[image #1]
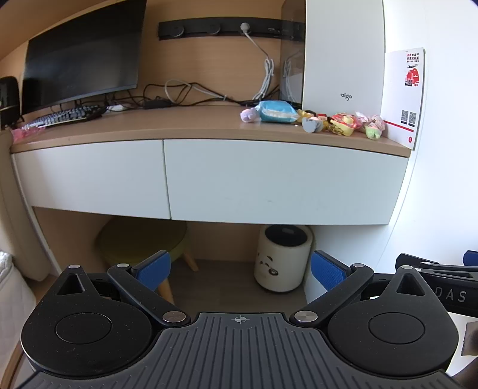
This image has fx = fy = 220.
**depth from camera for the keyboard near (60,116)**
approximately 573 mm

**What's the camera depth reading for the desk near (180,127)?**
approximately 372 mm

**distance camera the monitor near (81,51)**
approximately 612 mm

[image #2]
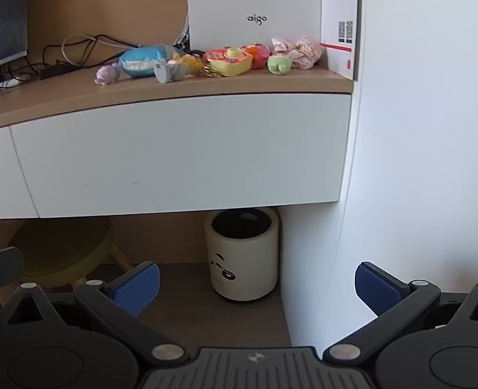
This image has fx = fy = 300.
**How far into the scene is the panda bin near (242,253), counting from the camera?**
approximately 907 mm

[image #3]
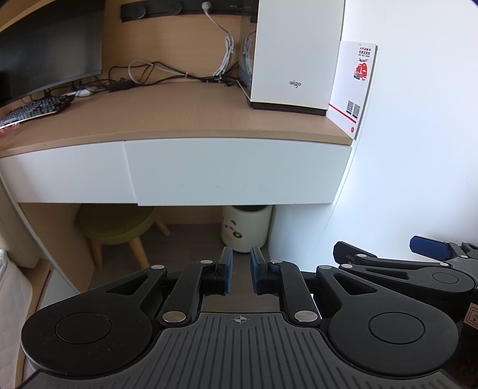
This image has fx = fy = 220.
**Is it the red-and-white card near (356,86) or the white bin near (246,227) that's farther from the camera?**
the white bin

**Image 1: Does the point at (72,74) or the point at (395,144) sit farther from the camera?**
the point at (72,74)

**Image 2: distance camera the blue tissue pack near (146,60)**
approximately 360 mm

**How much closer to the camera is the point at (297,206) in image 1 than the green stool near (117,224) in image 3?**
376 mm

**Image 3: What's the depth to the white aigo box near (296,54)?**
approximately 432 mm

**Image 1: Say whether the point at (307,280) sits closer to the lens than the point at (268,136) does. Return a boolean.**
false

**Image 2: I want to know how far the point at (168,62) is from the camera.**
approximately 323 mm

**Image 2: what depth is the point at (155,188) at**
approximately 363 mm

